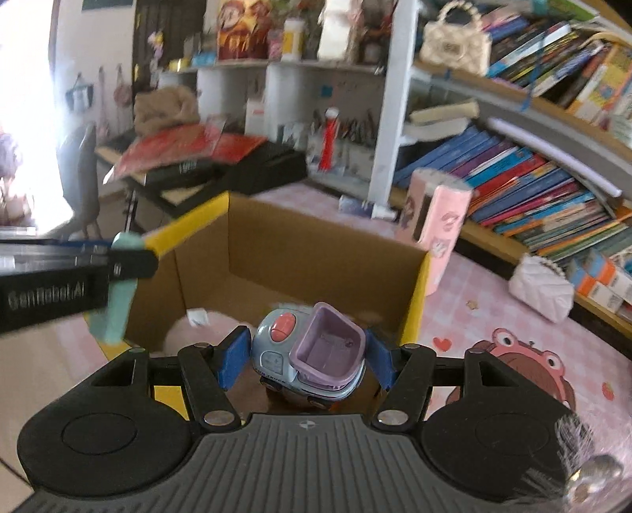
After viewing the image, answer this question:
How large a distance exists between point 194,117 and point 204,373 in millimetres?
1105

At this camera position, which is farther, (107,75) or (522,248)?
(107,75)

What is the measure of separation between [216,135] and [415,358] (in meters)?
0.839

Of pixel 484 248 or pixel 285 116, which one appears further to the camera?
pixel 285 116

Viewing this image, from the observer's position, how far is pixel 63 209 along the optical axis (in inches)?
44.42

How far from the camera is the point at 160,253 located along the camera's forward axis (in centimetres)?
25.3

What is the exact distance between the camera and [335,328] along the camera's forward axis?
129mm

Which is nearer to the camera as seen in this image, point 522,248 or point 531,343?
point 531,343

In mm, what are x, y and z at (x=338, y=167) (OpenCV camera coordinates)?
(85, -256, 761)

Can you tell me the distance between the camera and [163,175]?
568 millimetres

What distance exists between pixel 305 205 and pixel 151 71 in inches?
74.63

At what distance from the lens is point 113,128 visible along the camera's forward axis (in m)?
1.861

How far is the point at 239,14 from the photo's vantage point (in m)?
0.628

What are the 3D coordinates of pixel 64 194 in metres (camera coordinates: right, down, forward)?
(-1.269, -0.358, 1.127)

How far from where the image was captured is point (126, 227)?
47.44 inches

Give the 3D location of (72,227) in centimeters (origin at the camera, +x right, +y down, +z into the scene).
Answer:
(-112.3, -17.0, 107.5)

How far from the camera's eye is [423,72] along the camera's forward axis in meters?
0.469

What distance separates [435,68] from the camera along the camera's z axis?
40.2 centimetres

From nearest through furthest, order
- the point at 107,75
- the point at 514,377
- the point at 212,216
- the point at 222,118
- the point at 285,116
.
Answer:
the point at 514,377, the point at 212,216, the point at 285,116, the point at 222,118, the point at 107,75

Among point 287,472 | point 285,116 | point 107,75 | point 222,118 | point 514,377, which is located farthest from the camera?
point 107,75

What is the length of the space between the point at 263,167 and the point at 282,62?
324 mm

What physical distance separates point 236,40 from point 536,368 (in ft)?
3.434

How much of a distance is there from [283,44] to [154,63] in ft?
4.968
